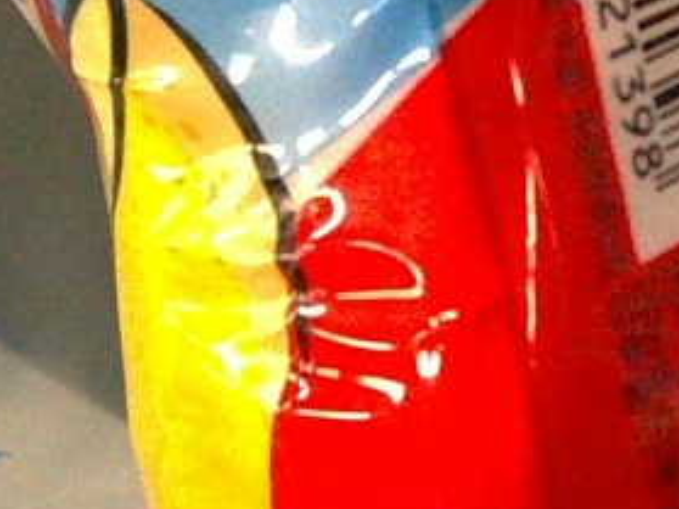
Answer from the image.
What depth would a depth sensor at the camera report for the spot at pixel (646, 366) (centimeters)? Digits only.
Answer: 6.1
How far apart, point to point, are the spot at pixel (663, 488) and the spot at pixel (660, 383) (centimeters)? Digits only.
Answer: 0.7
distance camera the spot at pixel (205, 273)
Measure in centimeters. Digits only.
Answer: 6.8
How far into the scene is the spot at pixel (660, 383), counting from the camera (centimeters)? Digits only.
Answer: 6.1
